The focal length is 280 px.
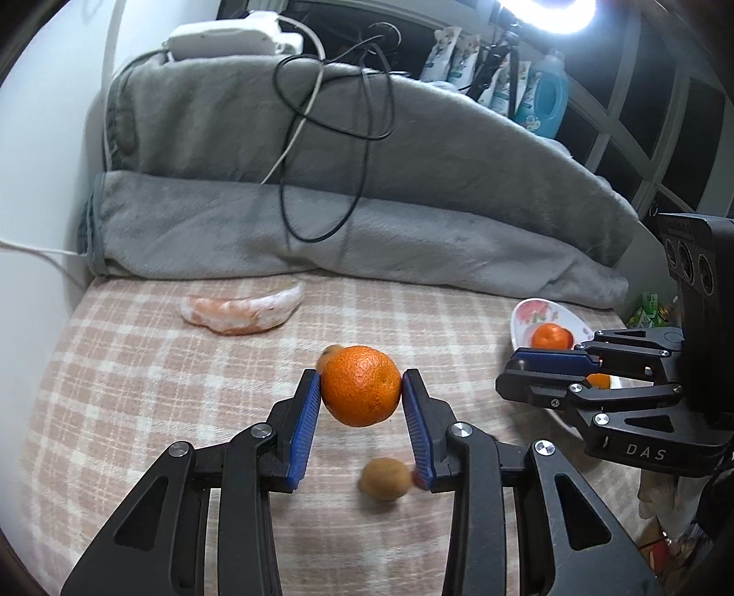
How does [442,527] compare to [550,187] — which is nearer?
[442,527]

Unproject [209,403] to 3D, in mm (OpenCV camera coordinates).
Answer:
(-101, 66, 160)

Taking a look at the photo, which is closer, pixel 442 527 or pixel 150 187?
pixel 442 527

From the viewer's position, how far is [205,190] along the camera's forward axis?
0.226 meters

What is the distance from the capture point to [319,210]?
0.247 meters

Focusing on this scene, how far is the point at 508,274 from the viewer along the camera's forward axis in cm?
31.9

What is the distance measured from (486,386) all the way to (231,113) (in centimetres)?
33.9

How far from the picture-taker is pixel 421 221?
0.270 metres

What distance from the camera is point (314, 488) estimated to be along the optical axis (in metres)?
0.140

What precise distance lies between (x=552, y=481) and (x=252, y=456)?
82 millimetres

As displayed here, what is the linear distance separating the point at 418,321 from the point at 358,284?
0.224ft

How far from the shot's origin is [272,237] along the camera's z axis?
0.788 feet

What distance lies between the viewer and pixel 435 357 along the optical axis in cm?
23.6

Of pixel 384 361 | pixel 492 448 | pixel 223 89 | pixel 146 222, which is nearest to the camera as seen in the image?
pixel 492 448

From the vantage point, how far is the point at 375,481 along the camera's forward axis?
134mm

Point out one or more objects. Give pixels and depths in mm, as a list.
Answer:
- round orange mandarin (361, 385): 107 mm

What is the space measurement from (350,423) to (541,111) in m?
0.776

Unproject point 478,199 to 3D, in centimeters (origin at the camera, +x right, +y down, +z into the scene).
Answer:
(13.7, -12.4, 29.6)
